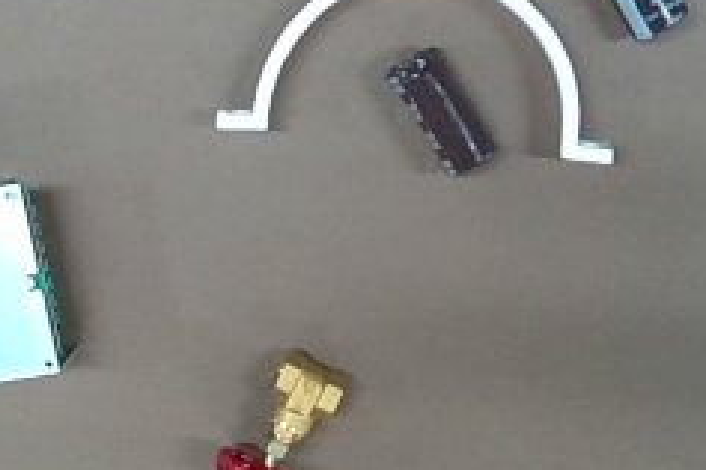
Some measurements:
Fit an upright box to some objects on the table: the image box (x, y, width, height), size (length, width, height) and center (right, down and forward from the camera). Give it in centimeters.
- brass valve: [265, 351, 84, 113], [5.4, 3.4, 2.7], [-3.1, 9.0, 61.5] cm

